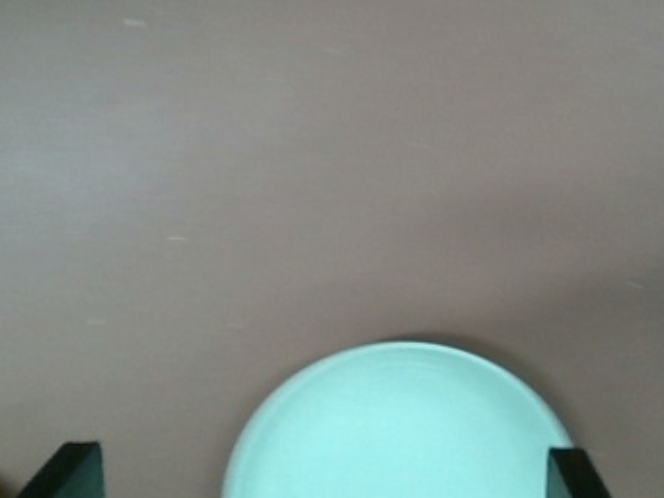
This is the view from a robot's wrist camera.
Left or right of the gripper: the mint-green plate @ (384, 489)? right
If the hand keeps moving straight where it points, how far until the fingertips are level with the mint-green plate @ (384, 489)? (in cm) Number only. 26.1
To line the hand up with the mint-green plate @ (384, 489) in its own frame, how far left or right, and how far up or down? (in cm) right 1.4 / down 14.7
